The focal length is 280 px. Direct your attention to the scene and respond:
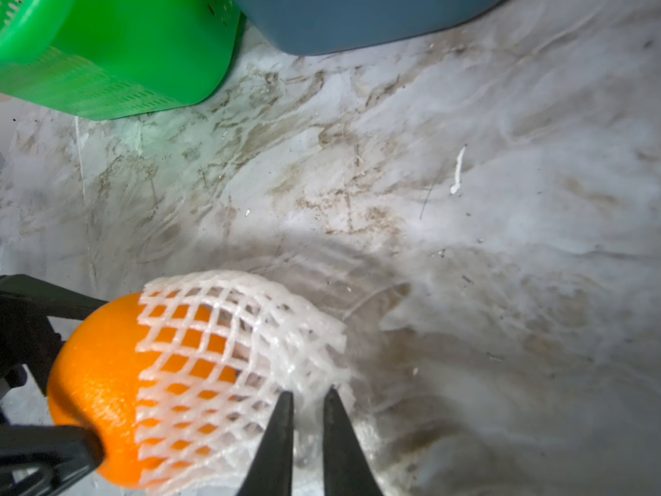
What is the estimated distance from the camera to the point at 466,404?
10.5 centimetres

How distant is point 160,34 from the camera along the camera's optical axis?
13.9cm

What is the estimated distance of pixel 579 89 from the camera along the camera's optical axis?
0.347ft

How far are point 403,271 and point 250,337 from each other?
6.7 centimetres

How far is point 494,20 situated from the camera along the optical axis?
0.12 metres

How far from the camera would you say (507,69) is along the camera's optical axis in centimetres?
11.6

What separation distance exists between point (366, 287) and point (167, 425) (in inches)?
3.58

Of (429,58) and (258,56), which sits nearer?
(429,58)

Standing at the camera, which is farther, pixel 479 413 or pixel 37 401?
pixel 37 401

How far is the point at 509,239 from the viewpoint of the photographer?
0.352 ft

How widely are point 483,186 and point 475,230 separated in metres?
0.02

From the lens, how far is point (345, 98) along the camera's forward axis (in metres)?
0.15

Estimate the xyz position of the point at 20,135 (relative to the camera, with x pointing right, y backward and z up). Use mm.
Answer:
(-457, -370, 154)

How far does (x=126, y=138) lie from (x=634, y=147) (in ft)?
1.05

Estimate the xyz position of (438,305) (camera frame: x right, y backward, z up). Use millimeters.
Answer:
(42, -113, -21)

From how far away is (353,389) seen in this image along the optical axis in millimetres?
121

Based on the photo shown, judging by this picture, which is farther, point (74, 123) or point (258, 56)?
point (74, 123)
